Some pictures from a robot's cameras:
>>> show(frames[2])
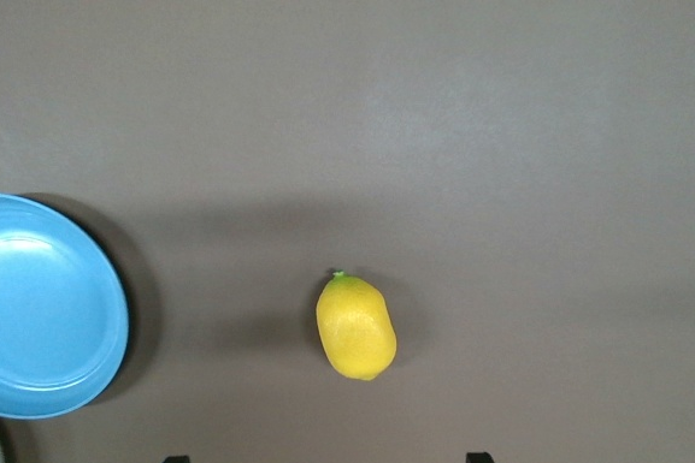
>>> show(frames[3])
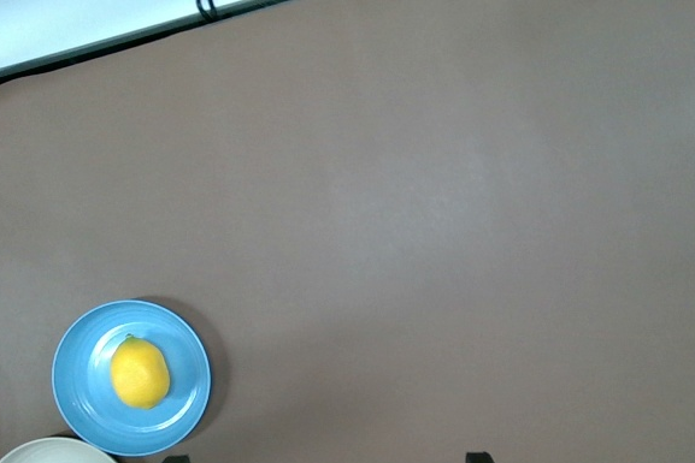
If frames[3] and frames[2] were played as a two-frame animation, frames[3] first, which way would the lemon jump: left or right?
right

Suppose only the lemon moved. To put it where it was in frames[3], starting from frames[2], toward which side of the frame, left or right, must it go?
left

